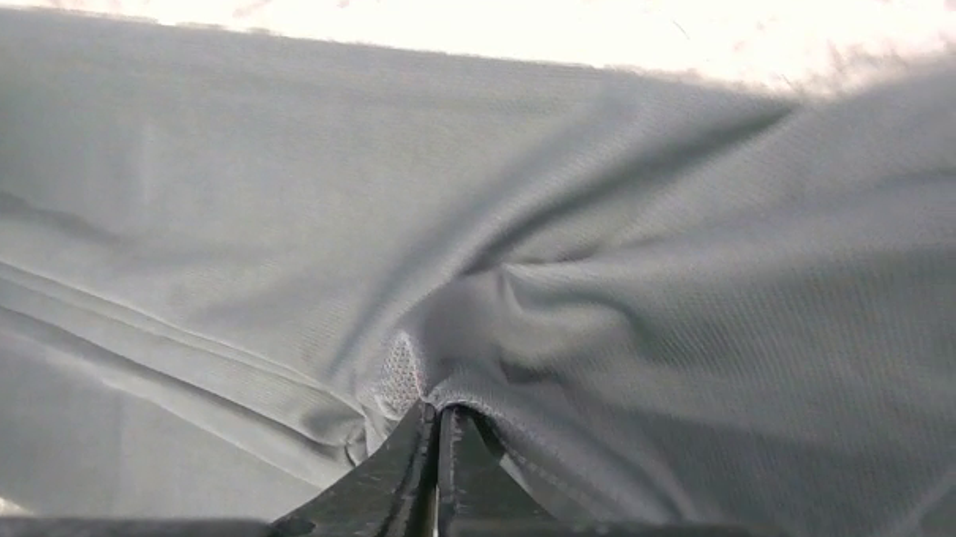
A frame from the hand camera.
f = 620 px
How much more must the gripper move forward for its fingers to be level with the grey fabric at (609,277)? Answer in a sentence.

Projected onto the approach axis, the distance from the fingertips to the grey fabric at (609,277) comes to 3.6 cm.

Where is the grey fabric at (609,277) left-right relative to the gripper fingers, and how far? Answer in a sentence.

The TCP must translate sideways to align with the grey fabric at (609,277), by 4.4 cm right.

